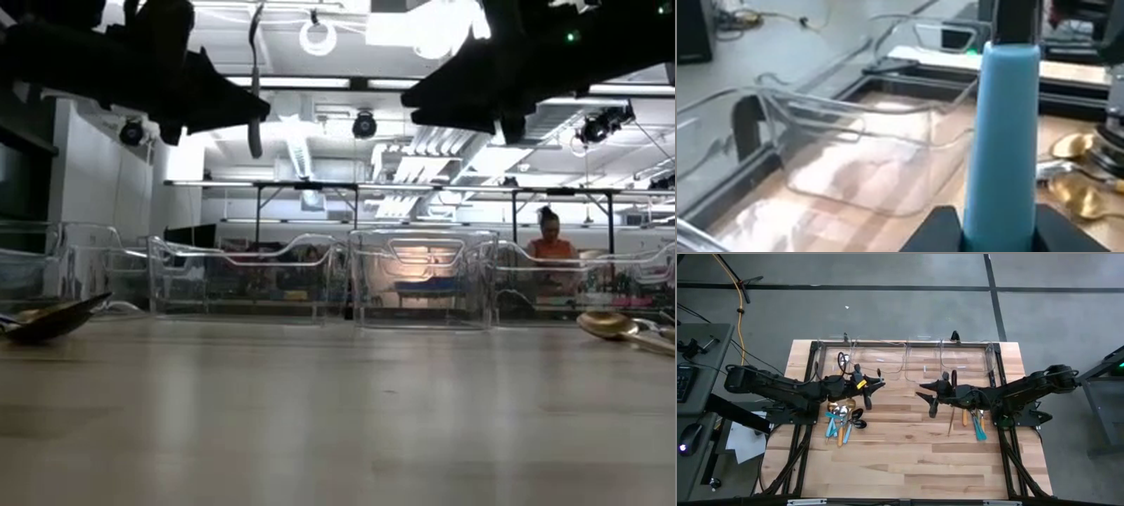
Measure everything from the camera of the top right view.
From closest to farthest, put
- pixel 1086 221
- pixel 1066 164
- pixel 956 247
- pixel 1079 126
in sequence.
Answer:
pixel 956 247
pixel 1086 221
pixel 1066 164
pixel 1079 126

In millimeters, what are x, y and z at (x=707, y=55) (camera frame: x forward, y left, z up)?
(3397, 1167, 425)

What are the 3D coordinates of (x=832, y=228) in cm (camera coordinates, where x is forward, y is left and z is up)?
(46.1, 5.6, -8.6)

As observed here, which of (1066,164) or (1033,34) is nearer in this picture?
(1033,34)

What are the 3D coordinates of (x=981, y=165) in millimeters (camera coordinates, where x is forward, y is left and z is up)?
(89, -14, -7)

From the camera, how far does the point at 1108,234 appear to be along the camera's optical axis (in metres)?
0.431

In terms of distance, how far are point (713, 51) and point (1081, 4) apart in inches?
134.45

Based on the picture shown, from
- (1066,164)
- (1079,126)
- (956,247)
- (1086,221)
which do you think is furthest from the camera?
(1079,126)

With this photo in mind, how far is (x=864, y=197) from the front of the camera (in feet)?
1.641

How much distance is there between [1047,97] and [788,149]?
314 mm

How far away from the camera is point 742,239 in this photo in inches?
17.83

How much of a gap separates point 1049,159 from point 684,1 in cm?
313.7

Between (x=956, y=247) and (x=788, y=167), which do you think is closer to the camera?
(x=956, y=247)

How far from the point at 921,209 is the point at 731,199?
171 millimetres

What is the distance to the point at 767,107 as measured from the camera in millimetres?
504

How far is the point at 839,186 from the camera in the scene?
519mm

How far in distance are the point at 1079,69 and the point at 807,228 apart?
471 millimetres

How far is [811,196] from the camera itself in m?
0.505

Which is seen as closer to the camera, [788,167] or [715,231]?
[715,231]

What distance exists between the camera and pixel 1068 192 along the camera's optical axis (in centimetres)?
46.4

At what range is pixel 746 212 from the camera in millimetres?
487

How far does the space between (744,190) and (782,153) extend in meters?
0.049

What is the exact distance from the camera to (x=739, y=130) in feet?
1.859
